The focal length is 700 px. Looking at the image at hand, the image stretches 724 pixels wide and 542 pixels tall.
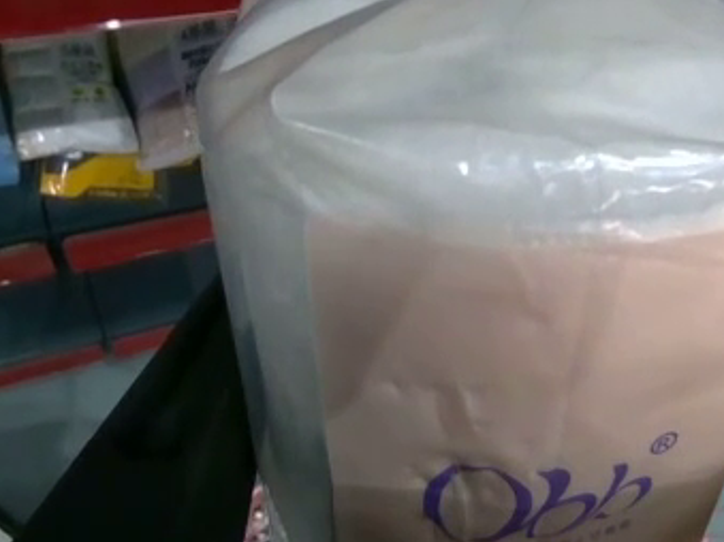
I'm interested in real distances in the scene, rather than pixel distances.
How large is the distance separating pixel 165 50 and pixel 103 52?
0.062 m

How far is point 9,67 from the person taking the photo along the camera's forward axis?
2.122 ft

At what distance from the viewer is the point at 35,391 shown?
1048 mm

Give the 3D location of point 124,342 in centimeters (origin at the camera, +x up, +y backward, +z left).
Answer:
(-10.5, -105.0, 34.2)

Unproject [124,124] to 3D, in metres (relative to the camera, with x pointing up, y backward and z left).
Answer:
(0.134, -0.664, 0.216)

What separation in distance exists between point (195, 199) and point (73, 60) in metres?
0.162

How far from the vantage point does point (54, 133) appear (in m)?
0.645

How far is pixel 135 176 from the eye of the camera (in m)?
0.682

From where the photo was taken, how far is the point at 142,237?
0.697 metres

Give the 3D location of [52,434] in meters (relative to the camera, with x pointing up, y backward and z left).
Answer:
(-0.237, -1.051, 0.445)

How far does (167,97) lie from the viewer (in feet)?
2.163

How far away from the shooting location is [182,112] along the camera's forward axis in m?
0.645

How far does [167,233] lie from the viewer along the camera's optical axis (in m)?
0.706

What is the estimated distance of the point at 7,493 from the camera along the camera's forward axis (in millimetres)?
1029
